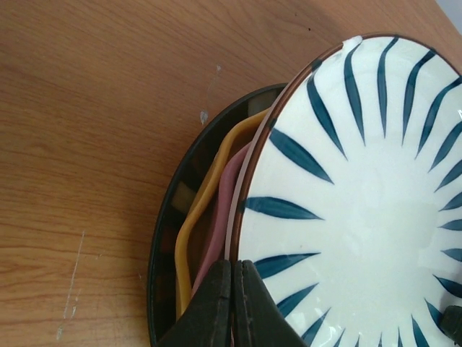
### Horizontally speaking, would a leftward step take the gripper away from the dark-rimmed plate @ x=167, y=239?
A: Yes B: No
B

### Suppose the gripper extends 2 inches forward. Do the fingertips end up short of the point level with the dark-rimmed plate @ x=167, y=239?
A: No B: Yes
A

